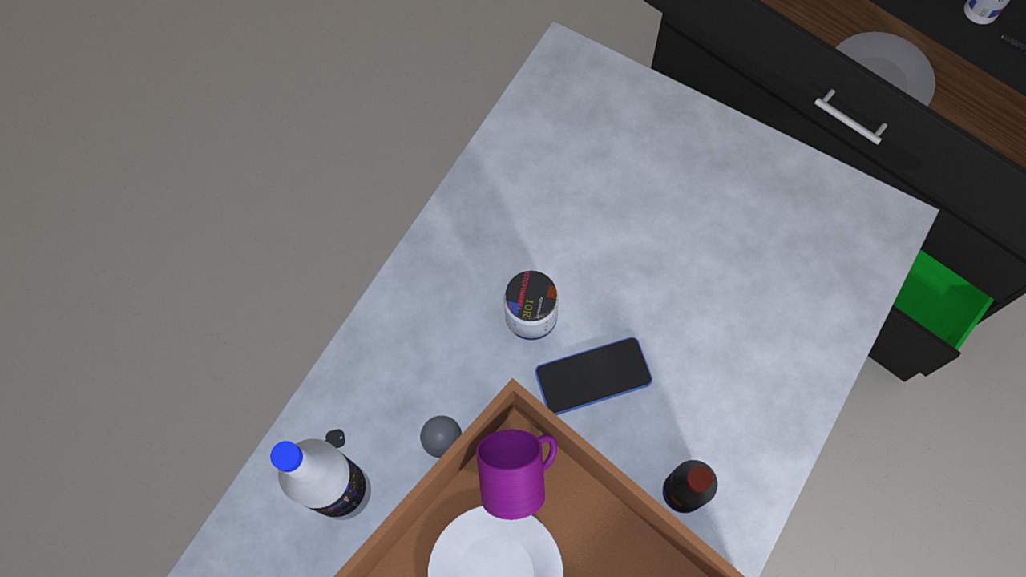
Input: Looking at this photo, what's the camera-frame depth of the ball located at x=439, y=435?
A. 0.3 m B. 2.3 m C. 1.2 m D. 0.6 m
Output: C
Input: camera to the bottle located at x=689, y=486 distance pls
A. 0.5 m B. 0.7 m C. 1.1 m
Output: C
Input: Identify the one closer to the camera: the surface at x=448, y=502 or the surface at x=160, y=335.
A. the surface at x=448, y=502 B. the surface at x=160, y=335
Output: A
